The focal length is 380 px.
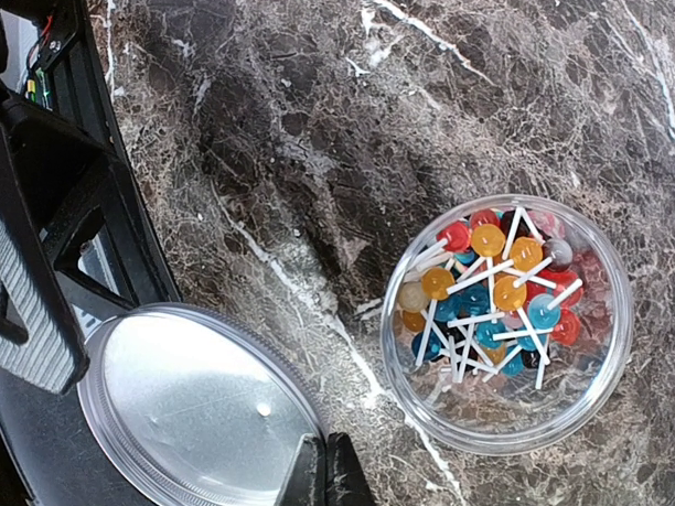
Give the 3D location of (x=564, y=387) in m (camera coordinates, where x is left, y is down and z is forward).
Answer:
(-0.133, 0.078, 0.185)

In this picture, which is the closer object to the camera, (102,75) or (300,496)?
(300,496)

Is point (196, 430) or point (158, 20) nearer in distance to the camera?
point (196, 430)

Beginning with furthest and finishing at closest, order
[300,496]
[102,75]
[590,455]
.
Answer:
1. [102,75]
2. [590,455]
3. [300,496]

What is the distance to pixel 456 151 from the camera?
197mm

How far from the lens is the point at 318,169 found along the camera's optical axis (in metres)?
0.218

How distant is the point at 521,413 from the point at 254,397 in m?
0.171

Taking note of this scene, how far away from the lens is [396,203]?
0.681 feet

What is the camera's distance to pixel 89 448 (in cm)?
29.1

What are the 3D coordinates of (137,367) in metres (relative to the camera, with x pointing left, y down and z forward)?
(0.060, 0.035, 0.100)

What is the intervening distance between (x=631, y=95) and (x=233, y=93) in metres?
0.254

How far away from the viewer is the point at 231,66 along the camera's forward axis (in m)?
0.232

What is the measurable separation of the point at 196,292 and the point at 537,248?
20.9cm

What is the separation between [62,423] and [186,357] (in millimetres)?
362

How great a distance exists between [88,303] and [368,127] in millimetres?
171

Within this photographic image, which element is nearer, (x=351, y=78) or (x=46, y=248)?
(x=46, y=248)

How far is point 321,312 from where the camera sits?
0.728 feet

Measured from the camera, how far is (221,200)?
0.778ft

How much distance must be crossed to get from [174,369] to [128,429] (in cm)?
3.8

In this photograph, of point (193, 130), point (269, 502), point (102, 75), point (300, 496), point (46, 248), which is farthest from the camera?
point (102, 75)

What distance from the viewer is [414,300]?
16.2 centimetres

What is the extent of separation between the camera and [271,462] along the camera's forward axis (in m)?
0.103

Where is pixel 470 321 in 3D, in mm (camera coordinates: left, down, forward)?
(-53, 27, 143)
